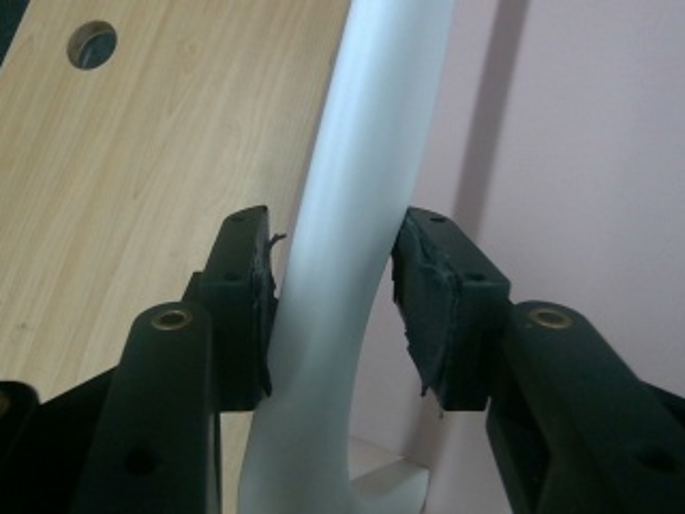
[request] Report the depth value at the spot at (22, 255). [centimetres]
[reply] 36.5 centimetres
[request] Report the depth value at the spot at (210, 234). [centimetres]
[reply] 35.2 centimetres
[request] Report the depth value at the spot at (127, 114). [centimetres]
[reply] 38.2 centimetres
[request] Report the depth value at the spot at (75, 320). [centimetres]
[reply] 34.9 centimetres
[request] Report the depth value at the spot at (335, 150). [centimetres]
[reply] 9.1 centimetres
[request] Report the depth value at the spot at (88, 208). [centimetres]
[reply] 36.7 centimetres
